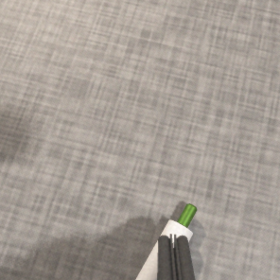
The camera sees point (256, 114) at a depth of 0.18 m.
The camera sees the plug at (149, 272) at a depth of 0.14 m.
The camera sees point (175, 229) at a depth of 0.15 m.
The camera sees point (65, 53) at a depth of 0.19 m.
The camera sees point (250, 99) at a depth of 0.18 m.
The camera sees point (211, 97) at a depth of 0.18 m.
